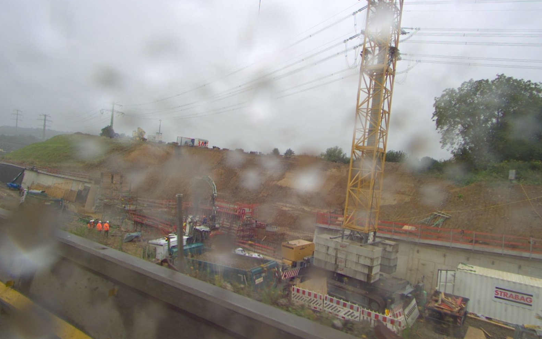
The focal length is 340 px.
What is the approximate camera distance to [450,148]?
161 feet

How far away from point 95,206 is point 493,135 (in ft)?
235

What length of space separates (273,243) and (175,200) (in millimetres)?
39308

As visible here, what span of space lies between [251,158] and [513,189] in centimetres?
4102

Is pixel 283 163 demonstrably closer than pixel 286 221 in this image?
No

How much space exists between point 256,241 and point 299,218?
11.6 metres

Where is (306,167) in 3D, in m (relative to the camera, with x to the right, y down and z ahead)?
(7.21, -0.44, 69.54)

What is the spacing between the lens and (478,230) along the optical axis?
31023 millimetres

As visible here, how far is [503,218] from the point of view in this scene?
31.9 meters

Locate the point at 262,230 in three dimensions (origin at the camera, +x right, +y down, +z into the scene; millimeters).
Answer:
(-1258, 8342, 48053)

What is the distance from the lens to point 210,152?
299 centimetres

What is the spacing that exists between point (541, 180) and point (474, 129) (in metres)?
15.4

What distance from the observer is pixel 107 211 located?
5856cm

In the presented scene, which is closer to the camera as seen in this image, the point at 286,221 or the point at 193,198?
the point at 193,198

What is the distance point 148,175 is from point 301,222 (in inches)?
1938

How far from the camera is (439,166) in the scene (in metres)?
53.2

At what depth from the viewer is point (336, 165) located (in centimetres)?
6715

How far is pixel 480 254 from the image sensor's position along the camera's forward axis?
27.5 meters

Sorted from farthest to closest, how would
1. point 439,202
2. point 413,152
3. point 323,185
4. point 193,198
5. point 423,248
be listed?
1. point 323,185
2. point 413,152
3. point 439,202
4. point 423,248
5. point 193,198

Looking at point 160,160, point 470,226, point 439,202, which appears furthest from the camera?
point 439,202

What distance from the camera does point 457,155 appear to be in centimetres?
5265

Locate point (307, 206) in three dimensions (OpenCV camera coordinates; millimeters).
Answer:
(6370, 6217, 58956)

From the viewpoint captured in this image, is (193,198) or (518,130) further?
(518,130)
